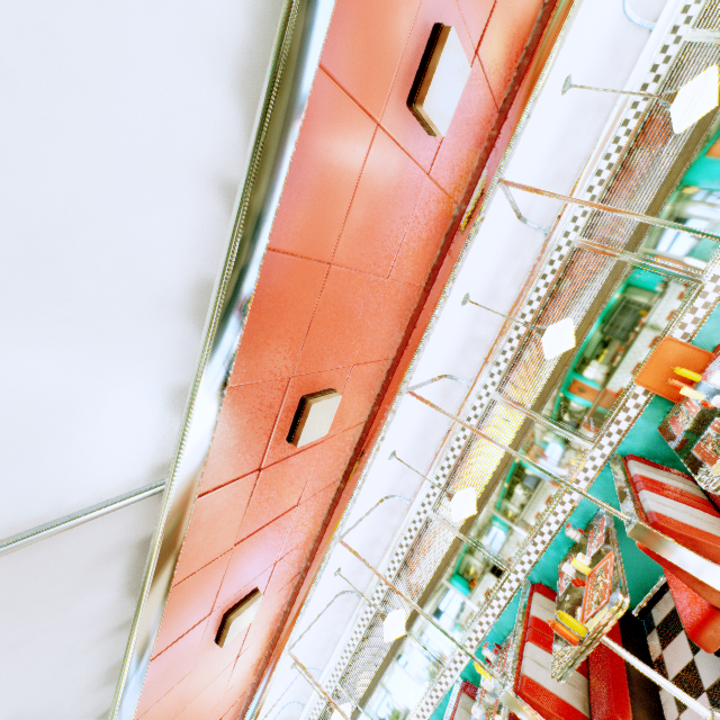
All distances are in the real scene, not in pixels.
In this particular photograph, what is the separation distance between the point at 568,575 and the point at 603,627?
128 cm

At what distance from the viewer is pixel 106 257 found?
0.93 meters

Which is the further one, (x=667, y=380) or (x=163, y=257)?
(x=667, y=380)

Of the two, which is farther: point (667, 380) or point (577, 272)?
point (577, 272)

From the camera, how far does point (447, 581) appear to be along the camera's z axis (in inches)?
206

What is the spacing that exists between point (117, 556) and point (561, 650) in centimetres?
358

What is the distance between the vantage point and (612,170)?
12.5ft

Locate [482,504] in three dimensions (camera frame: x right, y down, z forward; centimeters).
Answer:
(163, 193, 481)

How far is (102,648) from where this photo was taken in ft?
5.43

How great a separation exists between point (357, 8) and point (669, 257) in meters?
3.98

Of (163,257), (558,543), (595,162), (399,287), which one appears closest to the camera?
(163,257)

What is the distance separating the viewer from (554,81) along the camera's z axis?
9.50ft

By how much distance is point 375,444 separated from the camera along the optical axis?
3334mm

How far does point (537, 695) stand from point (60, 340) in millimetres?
4437

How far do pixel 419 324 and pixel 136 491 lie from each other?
2267 mm

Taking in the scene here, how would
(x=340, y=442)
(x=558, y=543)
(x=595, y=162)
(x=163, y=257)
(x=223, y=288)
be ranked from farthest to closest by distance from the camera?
(x=558, y=543) > (x=595, y=162) > (x=340, y=442) > (x=223, y=288) > (x=163, y=257)

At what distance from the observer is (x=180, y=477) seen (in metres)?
1.40

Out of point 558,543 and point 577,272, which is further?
point 558,543

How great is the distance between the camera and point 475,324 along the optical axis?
444 centimetres

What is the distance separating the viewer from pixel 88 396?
3.47 feet

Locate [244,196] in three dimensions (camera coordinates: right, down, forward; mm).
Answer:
(-340, -483, 1062)

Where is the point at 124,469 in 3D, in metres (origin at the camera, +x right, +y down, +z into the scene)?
(-0.84, 0.39, 1.28)

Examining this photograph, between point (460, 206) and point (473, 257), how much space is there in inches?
25.1
